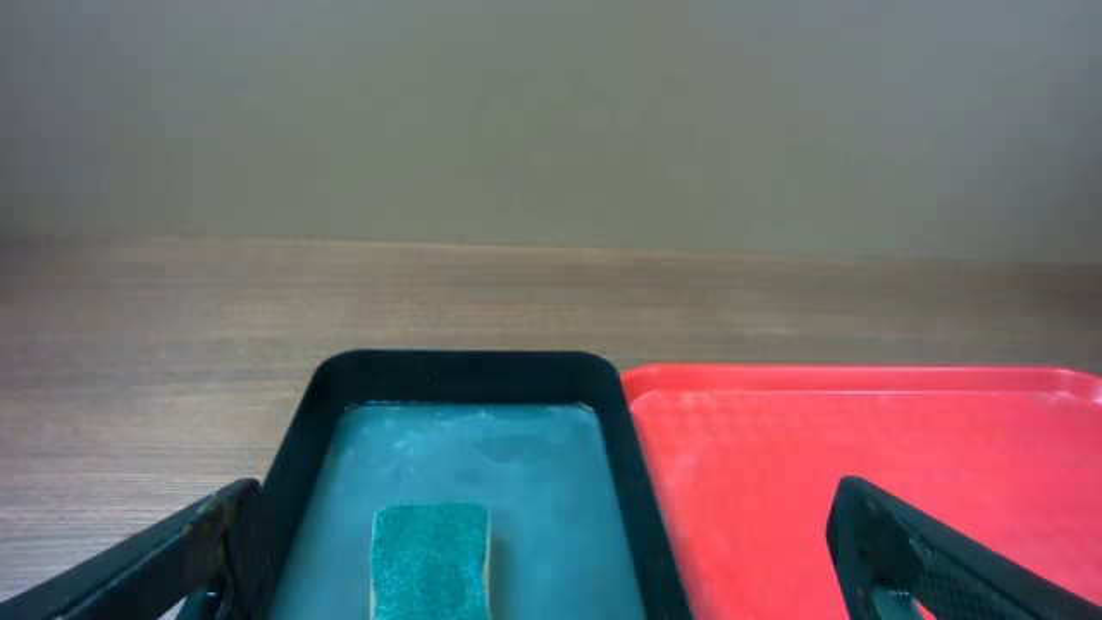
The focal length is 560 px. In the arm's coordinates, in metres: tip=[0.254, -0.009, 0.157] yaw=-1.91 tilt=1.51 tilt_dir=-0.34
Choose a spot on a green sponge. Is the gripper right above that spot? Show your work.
Green sponge: pixel (431, 539)
Spot straight below the gripper: below the picture
Gap right in the picture ≈ -0.045 m
Gap up in the picture ≈ 0.100 m
Picture right, in the arm's axes = (cos(yaw), sin(yaw)) = (cos(-1.91), sin(-1.91)) = (-0.333, -0.943)
Picture up, in the arm's axes = (-sin(yaw), cos(yaw)) = (0.943, -0.333)
Move = gap right × picture right + gap up × picture up = -0.045 × (-0.333, -0.943) + 0.100 × (0.943, -0.333) = (0.109, 0.009) m
Target = tip + move = (0.254, -0.009) + (0.109, 0.009) = (0.363, 0.000) m
Distance to move = √(0.109² + 0.009²) = 0.109 m
Lined up (within 0.02 m)? 0.109 ≥ 0.02, so no
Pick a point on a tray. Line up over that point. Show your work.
Tray: pixel (973, 438)
Spot straight below the gripper: below the picture
Gap right in the picture ≈ 0.299 m
Gap up in the picture ≈ 0.221 m
Picture right, in the arm's axes = (cos(yaw), sin(yaw)) = (cos(-1.91), sin(-1.91)) = (-0.333, -0.943)
Picture up, in the arm's axes = (-sin(yaw), cos(yaw)) = (0.943, -0.333)
Move = gap right × picture right + gap up × picture up = 0.299 × (-0.333, -0.943) + 0.221 × (0.943, -0.333) = (0.109, -0.356) m
Target = tip + move = (0.254, -0.009) + (0.109, -0.356) = (0.363, -0.365) m
Distance to move = √(0.109² + (-0.356)²) = 0.372 m
Already lined up (within 0.02 m)? 0.372 ≥ 0.02, so no
